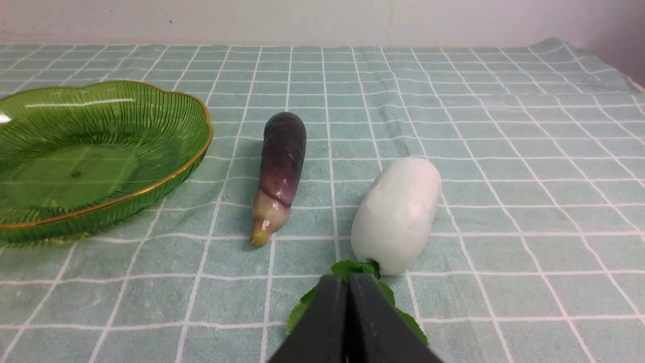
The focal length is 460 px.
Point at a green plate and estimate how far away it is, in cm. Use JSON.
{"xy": [85, 157], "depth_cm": 44.2}
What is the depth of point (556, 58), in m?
0.696
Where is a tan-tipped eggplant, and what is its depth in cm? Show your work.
Position in the image: (280, 174)
Opposite edges: (259, 177), (299, 183)
Size in the image = sqrt((299 - 259)^2 + (183 - 177)^2) = 40 px
Real size: about 3.3 cm
Distance = focal length * real size / size in the image = 460 * 3.3 / 40 = 38.0 cm
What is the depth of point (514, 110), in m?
0.552
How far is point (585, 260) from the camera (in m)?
0.338
